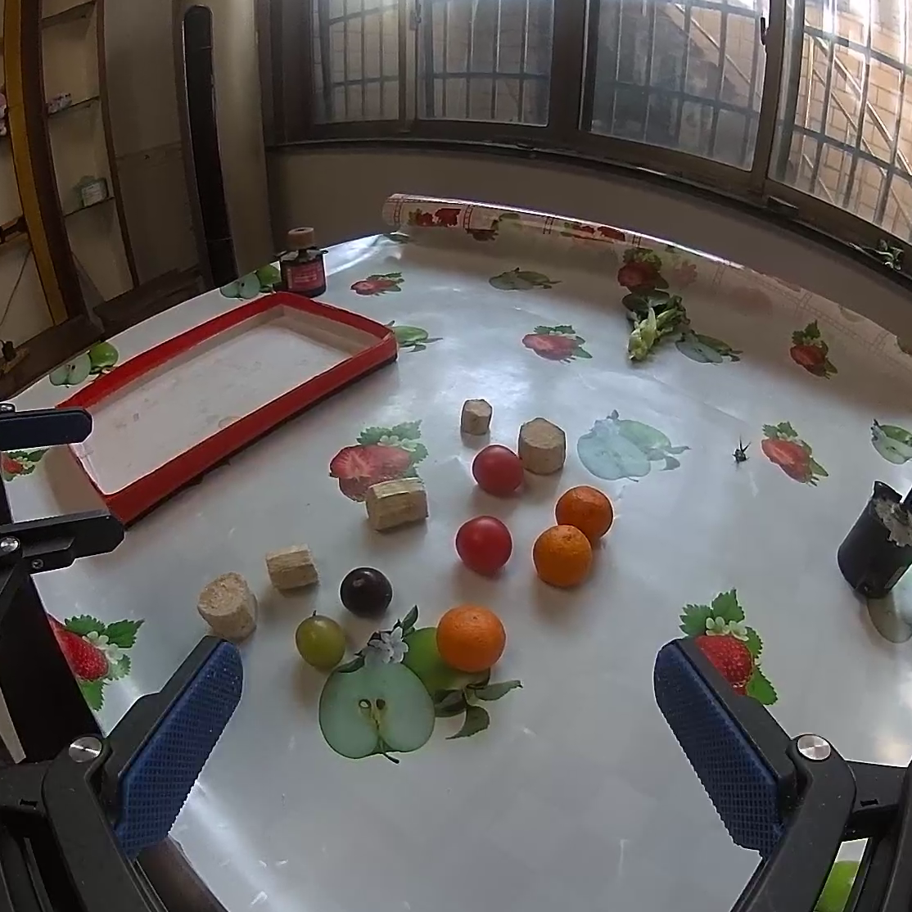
The green grape located at (318, 641) has a width of 0.03 m.
The vector from the bare red tray located at (165, 485) to the green grape located at (318, 641) has a length of 0.18 m.
